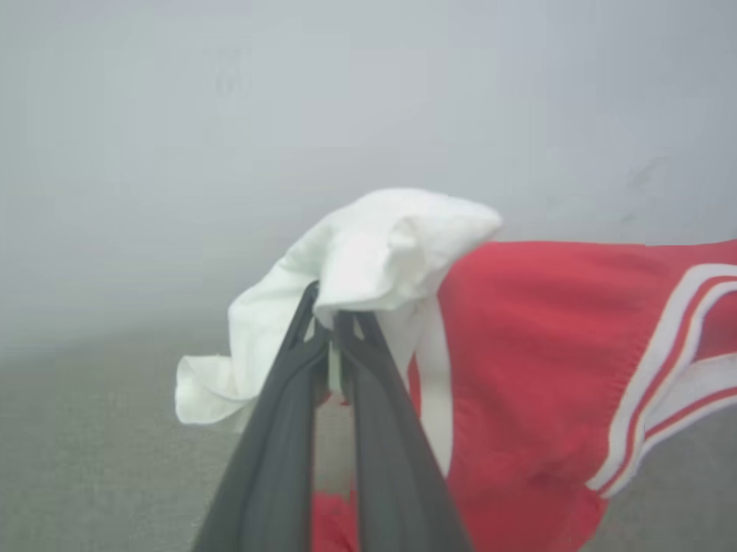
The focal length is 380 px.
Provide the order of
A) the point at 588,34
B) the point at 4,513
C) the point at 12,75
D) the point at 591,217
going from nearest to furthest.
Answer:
1. the point at 4,513
2. the point at 12,75
3. the point at 588,34
4. the point at 591,217

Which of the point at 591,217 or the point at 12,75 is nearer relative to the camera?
the point at 12,75

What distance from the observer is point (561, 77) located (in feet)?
1.670

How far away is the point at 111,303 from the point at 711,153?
1019mm

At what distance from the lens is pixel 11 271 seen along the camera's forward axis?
1.504 feet

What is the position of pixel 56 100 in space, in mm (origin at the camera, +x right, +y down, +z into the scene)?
(-338, -191, 372)

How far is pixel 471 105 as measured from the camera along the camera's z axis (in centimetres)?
49.8

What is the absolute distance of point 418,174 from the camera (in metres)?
0.534

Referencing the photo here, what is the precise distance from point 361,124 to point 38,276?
18.79 inches

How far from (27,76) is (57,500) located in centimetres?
40.9

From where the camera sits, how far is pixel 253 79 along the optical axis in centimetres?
41.3

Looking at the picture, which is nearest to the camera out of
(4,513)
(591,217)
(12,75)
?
(4,513)

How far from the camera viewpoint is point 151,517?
10.19 inches

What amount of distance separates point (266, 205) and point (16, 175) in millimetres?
291

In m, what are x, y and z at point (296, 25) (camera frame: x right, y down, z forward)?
(-0.078, -0.275, 0.395)

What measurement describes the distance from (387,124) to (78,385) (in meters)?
0.451

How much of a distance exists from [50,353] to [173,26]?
37.4 cm

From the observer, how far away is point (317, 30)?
0.402 metres

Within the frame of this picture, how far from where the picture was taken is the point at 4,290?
0.471 metres

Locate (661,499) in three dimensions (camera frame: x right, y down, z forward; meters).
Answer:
(0.238, 0.182, 0.310)

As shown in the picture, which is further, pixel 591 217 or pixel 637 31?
pixel 591 217

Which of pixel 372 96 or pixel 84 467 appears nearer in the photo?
pixel 84 467

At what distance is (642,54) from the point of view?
20.54 inches
